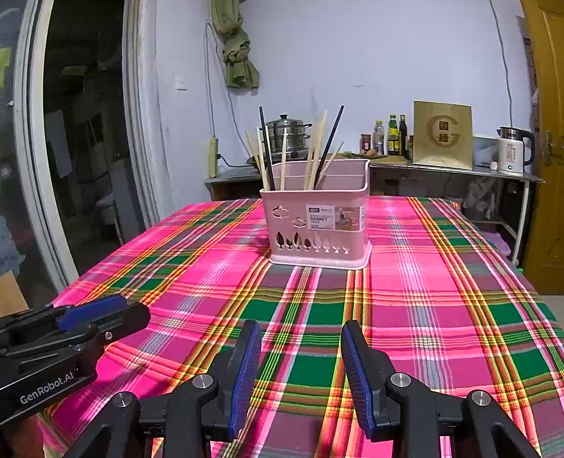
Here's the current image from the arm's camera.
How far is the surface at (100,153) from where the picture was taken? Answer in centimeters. 254.9 cm.
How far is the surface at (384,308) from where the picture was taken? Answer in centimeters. 27.3 cm.
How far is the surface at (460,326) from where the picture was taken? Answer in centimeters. 22.2 cm.
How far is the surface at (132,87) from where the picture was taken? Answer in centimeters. 114.3 cm.
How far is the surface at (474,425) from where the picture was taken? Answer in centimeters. 4.4 cm.
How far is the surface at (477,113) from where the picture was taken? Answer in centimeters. 127.1 cm.
